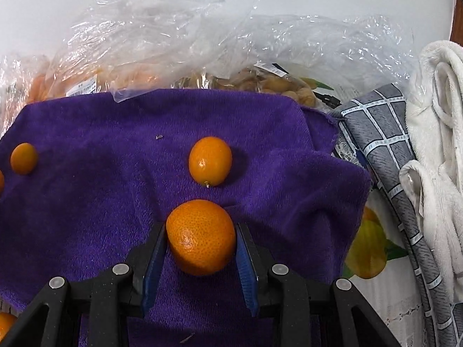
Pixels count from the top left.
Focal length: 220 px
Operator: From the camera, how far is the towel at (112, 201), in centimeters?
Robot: 15.8 cm
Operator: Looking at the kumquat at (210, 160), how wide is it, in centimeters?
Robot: 3.0 cm
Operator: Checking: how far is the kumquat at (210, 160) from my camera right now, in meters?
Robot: 0.146 m
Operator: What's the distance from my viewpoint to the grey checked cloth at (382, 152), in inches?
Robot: 5.3 in
